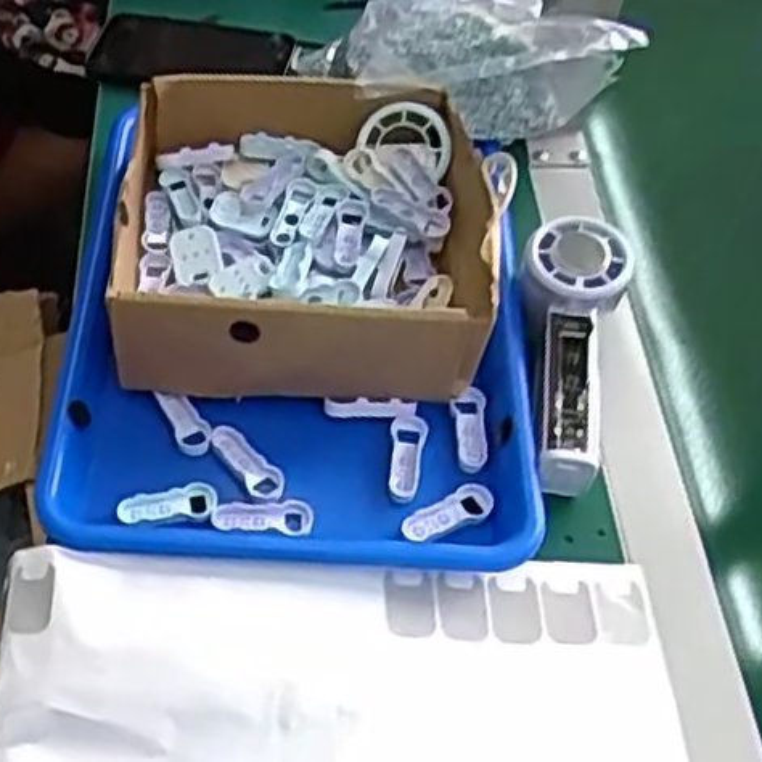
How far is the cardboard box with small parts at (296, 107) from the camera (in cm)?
63.0
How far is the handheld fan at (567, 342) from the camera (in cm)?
58.8
